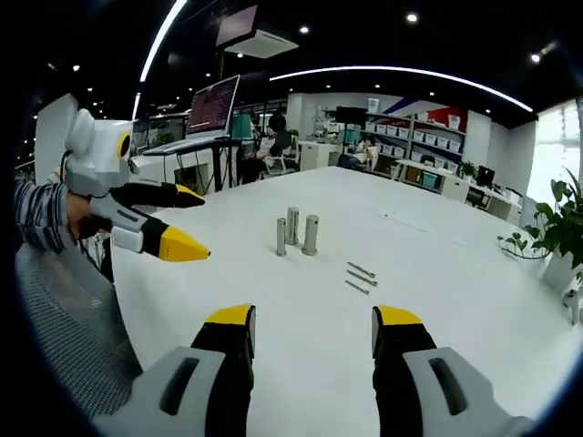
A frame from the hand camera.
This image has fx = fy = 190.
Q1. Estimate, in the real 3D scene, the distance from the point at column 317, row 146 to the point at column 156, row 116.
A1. 15.2 ft.

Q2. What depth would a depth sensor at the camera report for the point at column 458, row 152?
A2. 11.0 ft.

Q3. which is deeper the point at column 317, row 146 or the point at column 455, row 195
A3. The point at column 317, row 146.

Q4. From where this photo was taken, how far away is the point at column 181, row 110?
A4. 13.3 ft.

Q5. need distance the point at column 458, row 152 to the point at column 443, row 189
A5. 8.2 ft.

